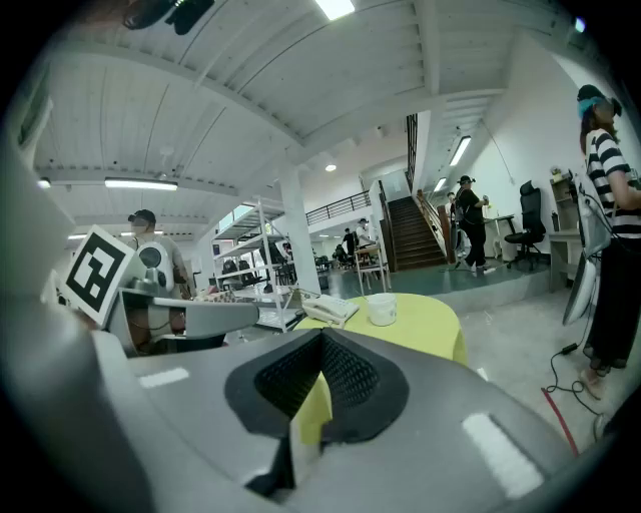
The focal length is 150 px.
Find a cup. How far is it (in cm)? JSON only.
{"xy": [381, 309], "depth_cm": 44.4}
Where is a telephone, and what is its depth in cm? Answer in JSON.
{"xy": [330, 309], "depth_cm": 55.0}
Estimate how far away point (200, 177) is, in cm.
216.0
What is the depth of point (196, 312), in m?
0.106
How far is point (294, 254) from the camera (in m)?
2.174
